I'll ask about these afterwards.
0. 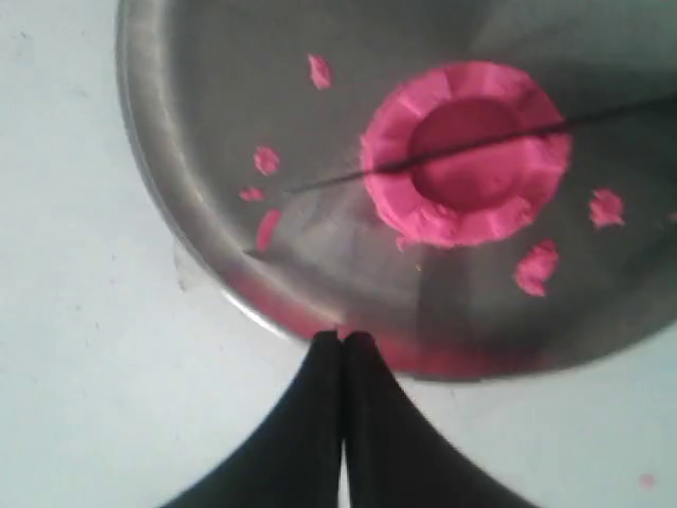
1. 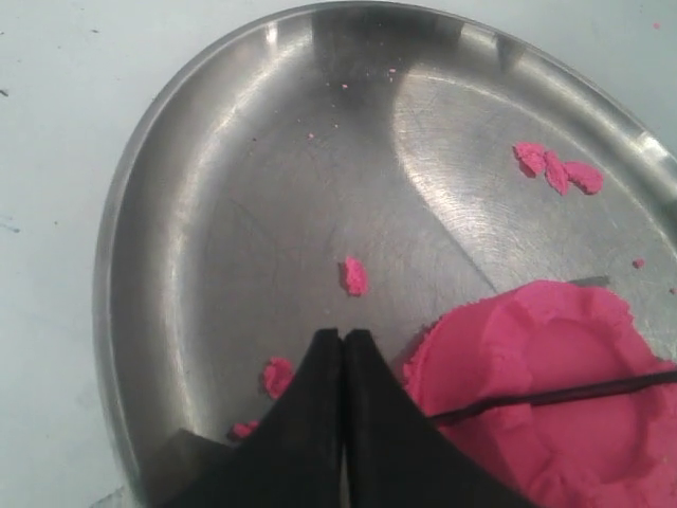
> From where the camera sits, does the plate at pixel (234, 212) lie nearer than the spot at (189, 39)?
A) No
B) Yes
B
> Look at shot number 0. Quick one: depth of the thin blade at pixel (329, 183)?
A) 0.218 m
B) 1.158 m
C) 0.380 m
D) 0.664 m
A
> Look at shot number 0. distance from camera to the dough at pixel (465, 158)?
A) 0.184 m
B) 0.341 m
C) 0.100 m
A
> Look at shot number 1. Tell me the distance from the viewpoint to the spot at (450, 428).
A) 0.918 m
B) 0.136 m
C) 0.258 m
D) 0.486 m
B
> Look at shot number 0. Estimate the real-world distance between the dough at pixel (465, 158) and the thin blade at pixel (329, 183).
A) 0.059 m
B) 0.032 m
A
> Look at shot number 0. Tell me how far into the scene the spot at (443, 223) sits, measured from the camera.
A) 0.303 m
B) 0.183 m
B
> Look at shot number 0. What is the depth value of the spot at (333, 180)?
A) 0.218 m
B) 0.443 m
A
